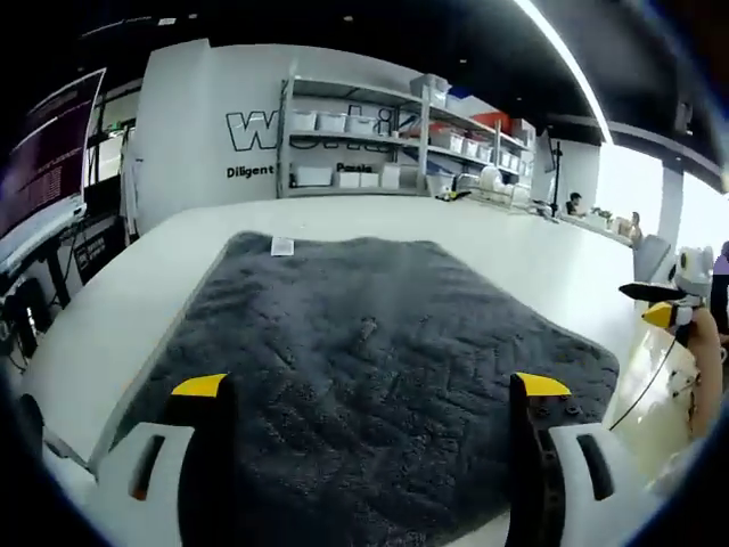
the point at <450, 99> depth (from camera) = 244.3 cm
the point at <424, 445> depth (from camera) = 9.5 cm
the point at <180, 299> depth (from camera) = 21.4 cm
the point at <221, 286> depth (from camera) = 21.0 cm
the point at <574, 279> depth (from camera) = 32.2 cm
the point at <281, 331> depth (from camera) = 16.1 cm
